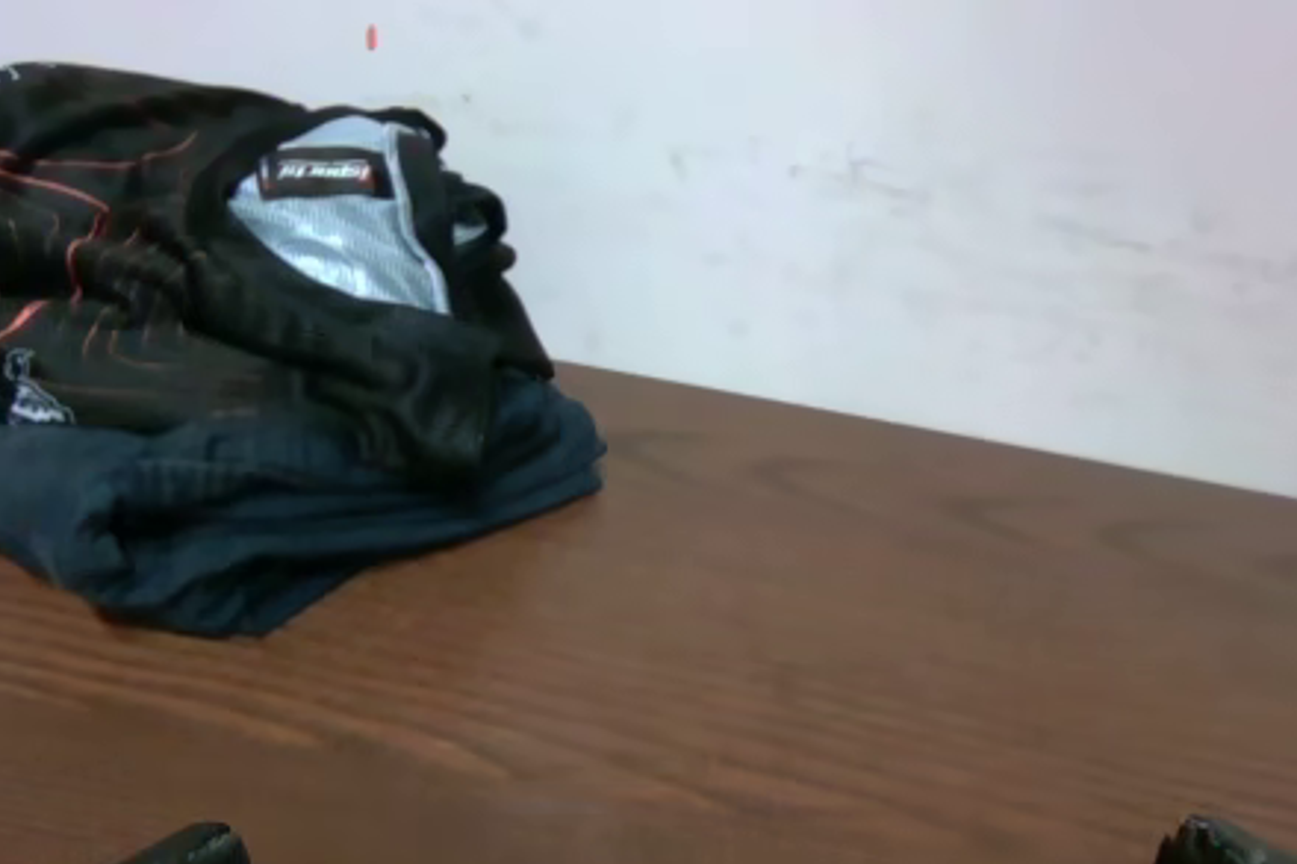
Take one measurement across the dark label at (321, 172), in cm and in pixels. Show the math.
Actual size ~ 5.0 cm
Endpoints: (260, 174), (387, 171)
Size in the image = sqrt((387 - 260)**2 + (174 - 171)**2) = 127 px
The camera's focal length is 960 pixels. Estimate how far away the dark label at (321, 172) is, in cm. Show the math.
Depth = focal length * actual size / size in the image = 960 * 5.0 / 127 = 37.8 cm
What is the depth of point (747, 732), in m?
0.36
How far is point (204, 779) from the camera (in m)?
0.29
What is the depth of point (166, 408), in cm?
34.8
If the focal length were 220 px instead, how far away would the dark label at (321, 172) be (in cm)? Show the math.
Depth = focal length * actual size / size in the image = 220 * 5.0 / 127 = 8.7 cm
